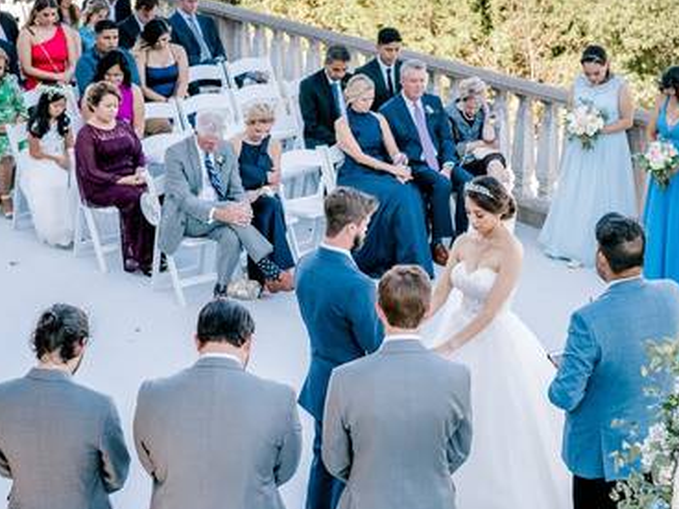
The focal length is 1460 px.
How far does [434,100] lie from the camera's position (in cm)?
1020

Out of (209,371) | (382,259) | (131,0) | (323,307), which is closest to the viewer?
(209,371)

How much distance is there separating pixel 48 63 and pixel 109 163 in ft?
9.14

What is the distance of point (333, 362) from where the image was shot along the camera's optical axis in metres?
6.36

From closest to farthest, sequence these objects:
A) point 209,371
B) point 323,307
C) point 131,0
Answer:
point 209,371
point 323,307
point 131,0

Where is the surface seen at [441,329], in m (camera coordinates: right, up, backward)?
(0.49, -0.36, -7.02)

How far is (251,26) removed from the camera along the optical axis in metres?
14.3

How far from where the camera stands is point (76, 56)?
12781 mm

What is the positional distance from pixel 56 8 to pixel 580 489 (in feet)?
27.3

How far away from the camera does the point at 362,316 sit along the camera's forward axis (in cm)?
615

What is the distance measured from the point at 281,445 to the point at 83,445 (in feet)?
2.15

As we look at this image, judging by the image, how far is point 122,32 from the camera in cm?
1292

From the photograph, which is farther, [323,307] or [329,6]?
[329,6]

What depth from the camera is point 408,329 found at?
5.16 meters

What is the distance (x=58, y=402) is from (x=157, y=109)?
22.9ft

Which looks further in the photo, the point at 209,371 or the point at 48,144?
the point at 48,144

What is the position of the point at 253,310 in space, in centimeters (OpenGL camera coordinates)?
(-54, -36, -952)

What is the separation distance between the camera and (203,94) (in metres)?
12.0

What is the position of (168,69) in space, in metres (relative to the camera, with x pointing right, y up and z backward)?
(-1.39, 1.53, -12.11)

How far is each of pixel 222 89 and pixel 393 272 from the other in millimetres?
8476

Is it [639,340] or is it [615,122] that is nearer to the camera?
[639,340]

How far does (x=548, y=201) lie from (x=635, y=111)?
1413 millimetres

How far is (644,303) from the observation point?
5.53m
